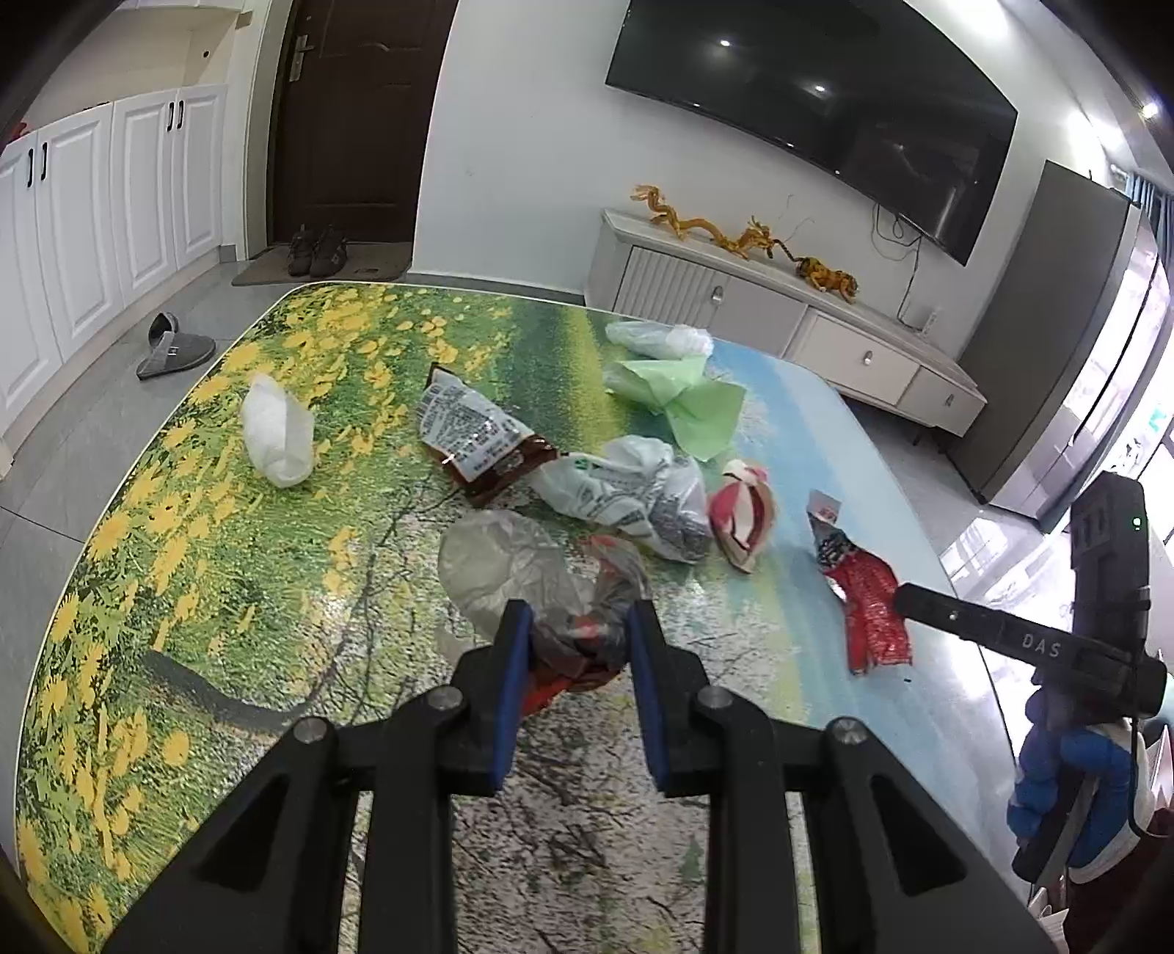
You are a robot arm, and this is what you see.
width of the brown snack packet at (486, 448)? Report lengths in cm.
approx. 3.9 centimetres
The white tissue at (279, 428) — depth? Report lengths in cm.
approx. 18.1 centimetres
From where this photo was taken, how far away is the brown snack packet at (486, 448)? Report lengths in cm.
approx. 20.2 centimetres
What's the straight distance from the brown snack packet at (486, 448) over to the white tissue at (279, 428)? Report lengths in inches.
approx. 4.1 inches
